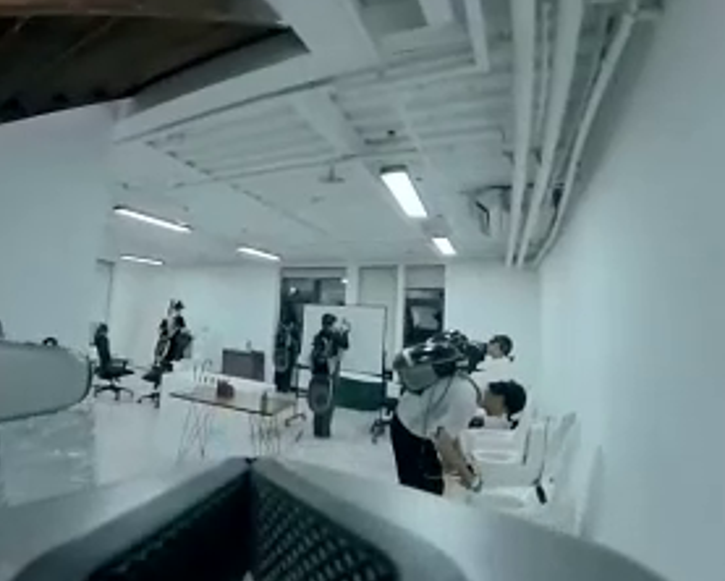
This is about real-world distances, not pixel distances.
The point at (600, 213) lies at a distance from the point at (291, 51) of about 1.922 m.
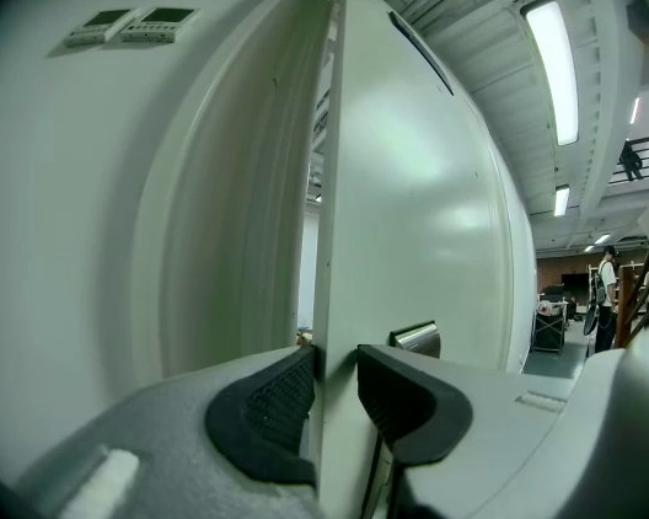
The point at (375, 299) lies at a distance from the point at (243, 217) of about 0.121 m.
